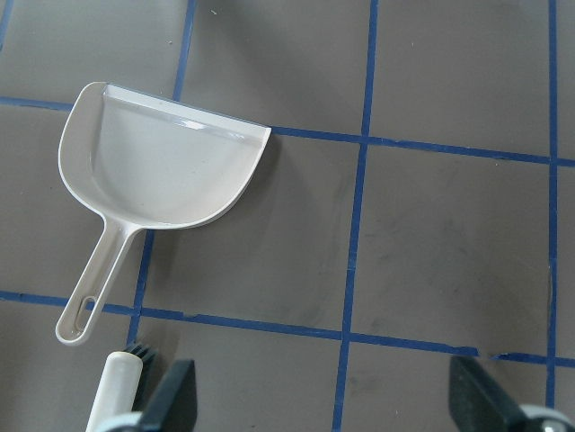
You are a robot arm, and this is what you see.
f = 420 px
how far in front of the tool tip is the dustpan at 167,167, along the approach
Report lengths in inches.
approx. 14 in
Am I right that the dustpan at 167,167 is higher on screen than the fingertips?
yes
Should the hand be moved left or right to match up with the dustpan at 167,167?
left
